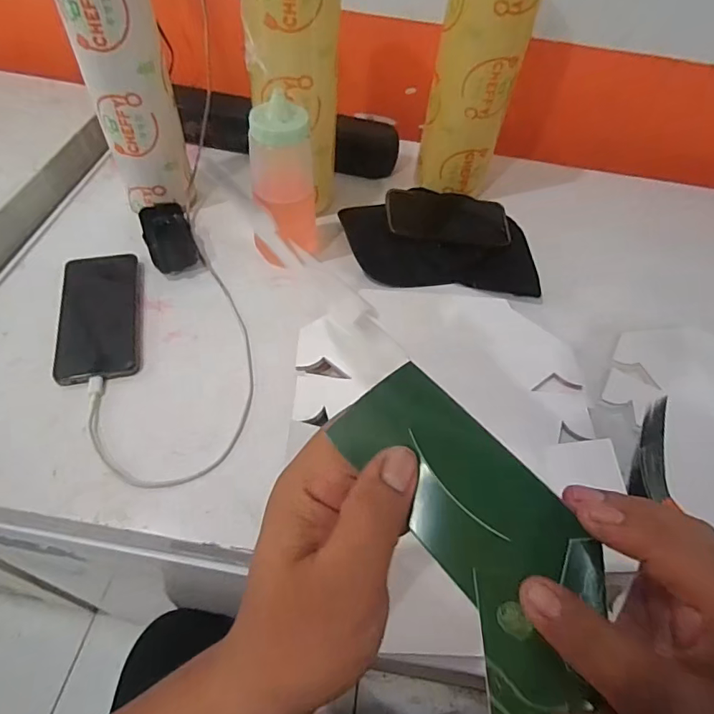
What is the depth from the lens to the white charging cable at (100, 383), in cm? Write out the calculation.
Edge pixels: (243, 318), (110, 472)
Physical size across the view ≈ 20.6 cm
Apparent size = √((243 - 110)² + (472 - 318)²) = 203 px
Focal length ≈ 480 px
Depth = focal length × physical size / apparent size = 480 × 20.6 / 203 = 48.7 cm
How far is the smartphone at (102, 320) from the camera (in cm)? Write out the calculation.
Edge pixels: (106, 255), (106, 380)
Physical size across the view ≈ 13.2 cm
Apparent size = 380 - 255 = 125 px
Depth = focal length × physical size / apparent size = 480 × 13.2 / 125 = 50.7 cm
